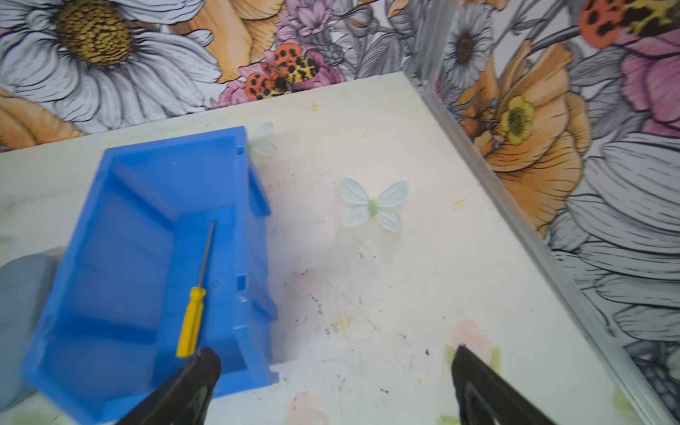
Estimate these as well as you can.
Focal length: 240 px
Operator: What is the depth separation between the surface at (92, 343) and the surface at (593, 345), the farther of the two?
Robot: around 70 millimeters
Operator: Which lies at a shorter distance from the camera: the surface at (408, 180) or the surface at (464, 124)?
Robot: the surface at (408, 180)
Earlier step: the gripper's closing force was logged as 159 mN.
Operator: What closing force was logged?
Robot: 159 mN
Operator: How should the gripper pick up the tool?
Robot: Grasp it by the handle
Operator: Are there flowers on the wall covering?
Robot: Yes, large flowers
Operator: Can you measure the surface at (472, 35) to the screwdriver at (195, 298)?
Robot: around 578 millimeters
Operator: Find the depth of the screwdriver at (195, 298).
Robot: around 273 millimeters
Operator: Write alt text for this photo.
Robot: A yellow-handled screwdriver lies in a blue bin on a pale table beside a floral backdrop.
